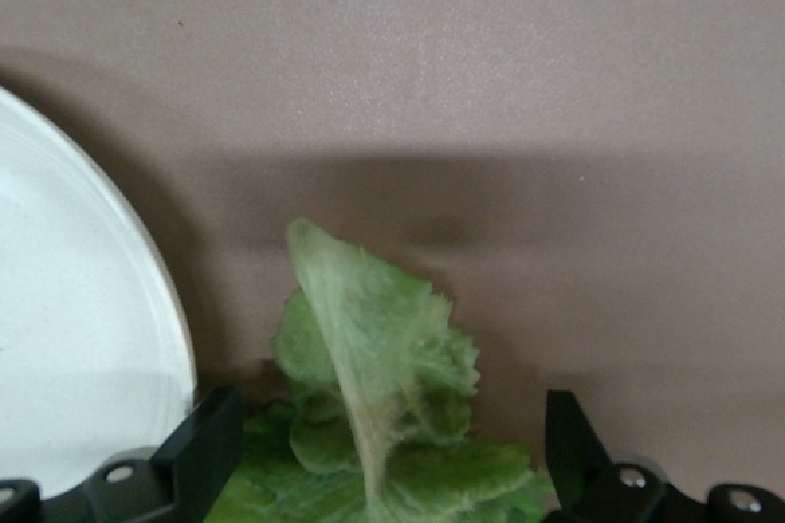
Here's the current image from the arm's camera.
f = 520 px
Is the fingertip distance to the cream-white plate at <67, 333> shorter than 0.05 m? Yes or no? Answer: no
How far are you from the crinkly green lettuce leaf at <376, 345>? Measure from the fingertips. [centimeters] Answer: The crinkly green lettuce leaf at <376, 345> is located 2.9 cm from the end effector's fingertips.
